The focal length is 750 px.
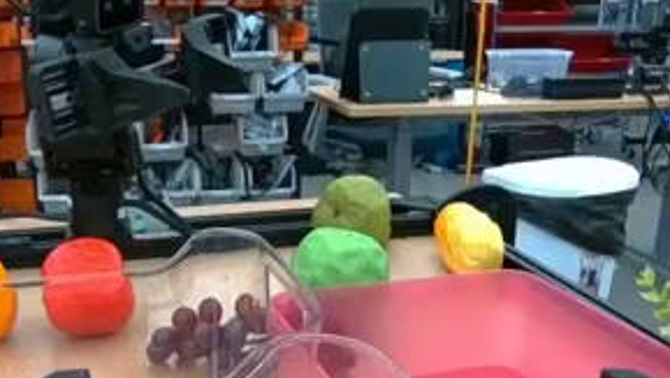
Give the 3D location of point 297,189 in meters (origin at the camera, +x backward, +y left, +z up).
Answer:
(-2.555, 0.130, -0.005)

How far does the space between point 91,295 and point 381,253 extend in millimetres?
214

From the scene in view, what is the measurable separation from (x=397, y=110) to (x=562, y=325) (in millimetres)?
1900

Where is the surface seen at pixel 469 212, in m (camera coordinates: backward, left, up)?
(-0.718, -0.123, -0.023)

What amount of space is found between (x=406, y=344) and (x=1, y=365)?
282mm

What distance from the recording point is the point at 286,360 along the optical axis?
13.08 inches

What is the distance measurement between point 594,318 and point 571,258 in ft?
5.757

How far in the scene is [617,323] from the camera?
1.405 ft

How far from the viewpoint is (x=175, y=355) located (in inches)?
19.68

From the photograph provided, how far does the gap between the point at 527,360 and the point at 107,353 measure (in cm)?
29.1

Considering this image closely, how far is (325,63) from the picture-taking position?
2.682m

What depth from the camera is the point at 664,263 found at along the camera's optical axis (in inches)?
122.73

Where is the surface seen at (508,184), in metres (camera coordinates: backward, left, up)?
(-2.116, -0.466, 0.006)

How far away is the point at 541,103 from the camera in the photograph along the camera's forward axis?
2.446m

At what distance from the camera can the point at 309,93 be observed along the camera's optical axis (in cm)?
238.4

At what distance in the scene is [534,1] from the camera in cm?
482.7

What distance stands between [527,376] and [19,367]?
13.63 inches

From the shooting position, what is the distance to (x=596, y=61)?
2947mm
